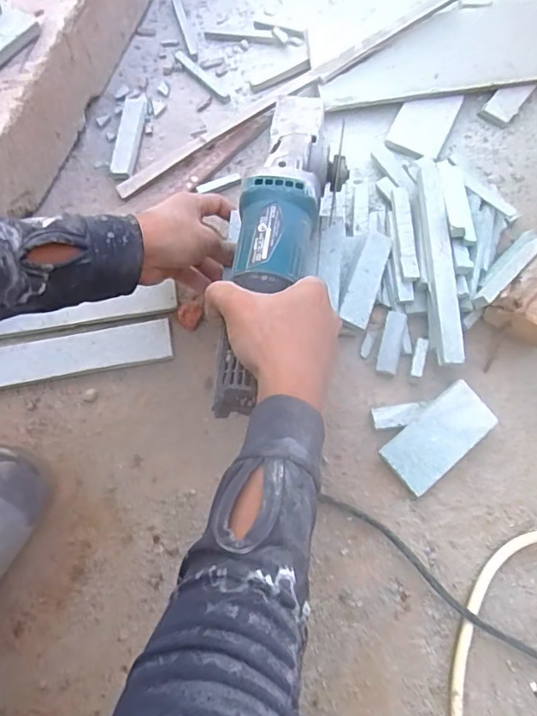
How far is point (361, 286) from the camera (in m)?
0.493
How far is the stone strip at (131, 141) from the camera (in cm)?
58.5
